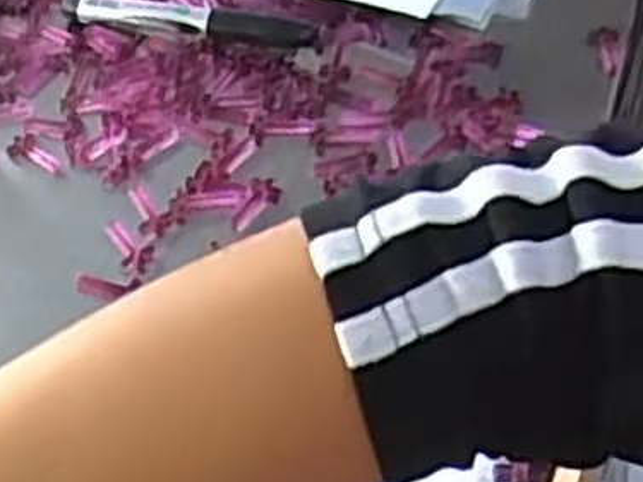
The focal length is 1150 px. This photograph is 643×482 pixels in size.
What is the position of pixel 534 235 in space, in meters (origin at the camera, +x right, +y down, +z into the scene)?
(0.047, -0.002, 0.272)

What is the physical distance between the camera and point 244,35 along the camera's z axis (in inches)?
22.30

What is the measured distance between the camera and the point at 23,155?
1.763ft

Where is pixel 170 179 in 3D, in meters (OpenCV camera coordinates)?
(-0.069, -0.028, 0.517)

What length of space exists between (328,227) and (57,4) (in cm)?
36.6

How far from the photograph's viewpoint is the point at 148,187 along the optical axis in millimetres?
514

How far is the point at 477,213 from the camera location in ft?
0.912

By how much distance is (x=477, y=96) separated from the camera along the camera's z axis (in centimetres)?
55.2

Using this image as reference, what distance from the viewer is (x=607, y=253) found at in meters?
0.266

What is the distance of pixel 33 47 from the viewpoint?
574 mm

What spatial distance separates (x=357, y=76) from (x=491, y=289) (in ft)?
1.004

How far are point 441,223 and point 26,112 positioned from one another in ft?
1.048

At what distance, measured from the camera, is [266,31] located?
0.565 m

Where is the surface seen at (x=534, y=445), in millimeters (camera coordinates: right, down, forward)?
(52, 50, 301)

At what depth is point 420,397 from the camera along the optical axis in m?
0.283

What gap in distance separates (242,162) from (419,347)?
270 millimetres
